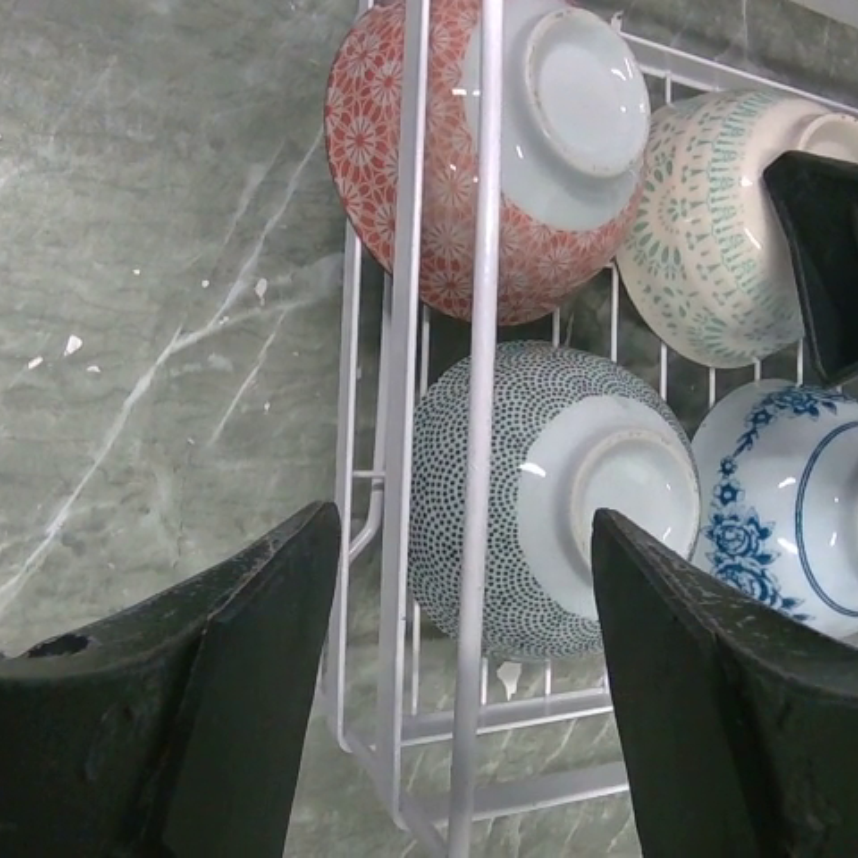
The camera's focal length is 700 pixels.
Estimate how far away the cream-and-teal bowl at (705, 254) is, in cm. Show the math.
Physical size ≈ 9.8 cm
Edge pixels: (666, 342), (793, 98)
Size in the image = √((793 − 666)² + (342 − 98)²) = 275 px
Distance = focal length × physical size ÷ size in the image = 700 × 9.8 ÷ 275 = 24.9 cm
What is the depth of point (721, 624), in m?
0.090
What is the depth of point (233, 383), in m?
0.259
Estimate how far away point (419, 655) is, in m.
0.286
